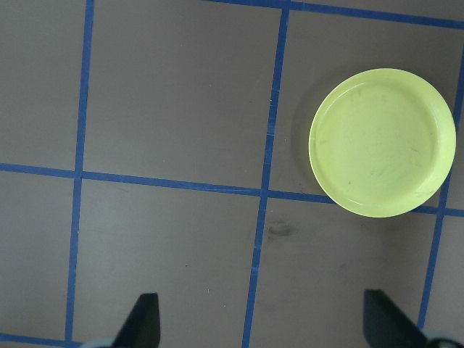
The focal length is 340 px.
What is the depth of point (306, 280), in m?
0.45
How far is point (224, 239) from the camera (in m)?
0.45
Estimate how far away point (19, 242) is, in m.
0.45
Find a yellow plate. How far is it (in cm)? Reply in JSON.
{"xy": [382, 134], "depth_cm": 43.1}
